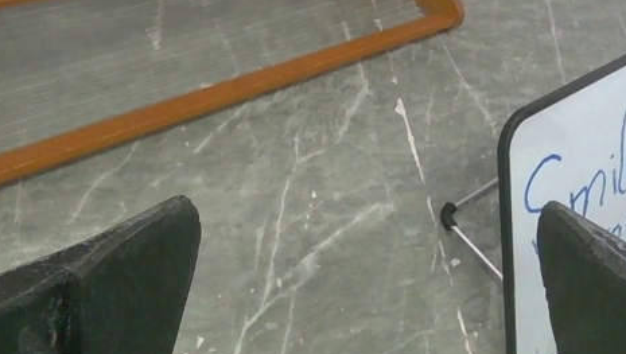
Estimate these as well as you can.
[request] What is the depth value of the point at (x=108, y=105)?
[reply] 49.5 cm
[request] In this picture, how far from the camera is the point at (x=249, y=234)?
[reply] 45.4 cm
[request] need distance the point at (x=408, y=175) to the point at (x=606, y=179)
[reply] 17.7 cm
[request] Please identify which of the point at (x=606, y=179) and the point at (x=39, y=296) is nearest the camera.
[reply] The point at (x=39, y=296)
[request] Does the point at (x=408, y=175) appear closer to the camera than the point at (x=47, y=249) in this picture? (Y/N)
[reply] N
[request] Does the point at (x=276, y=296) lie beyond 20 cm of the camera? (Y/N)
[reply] Y
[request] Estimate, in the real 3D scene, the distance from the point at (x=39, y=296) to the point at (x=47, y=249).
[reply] 36.1 cm
